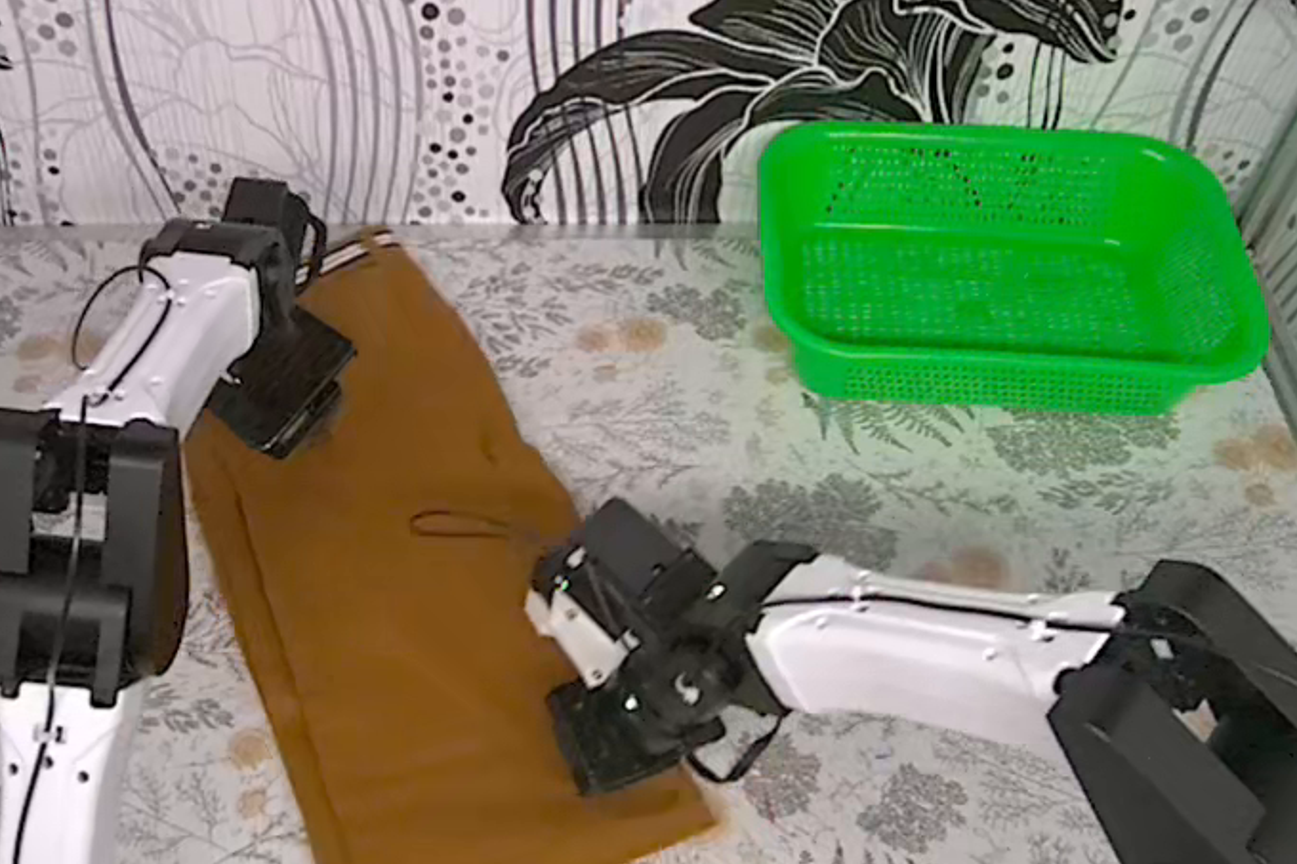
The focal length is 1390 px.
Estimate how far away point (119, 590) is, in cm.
65.5
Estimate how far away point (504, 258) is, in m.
1.219
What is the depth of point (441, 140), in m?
1.203
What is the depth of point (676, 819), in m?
0.893
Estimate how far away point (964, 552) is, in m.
1.040
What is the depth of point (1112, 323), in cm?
117.1
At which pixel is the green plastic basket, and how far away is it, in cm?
(916, 267), 121.1 cm
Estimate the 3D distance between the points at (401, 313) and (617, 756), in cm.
45.4
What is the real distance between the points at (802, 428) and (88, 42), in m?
0.650
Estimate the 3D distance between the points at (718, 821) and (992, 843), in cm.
17.4
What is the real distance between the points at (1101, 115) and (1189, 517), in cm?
35.8
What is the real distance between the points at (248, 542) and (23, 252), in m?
0.407
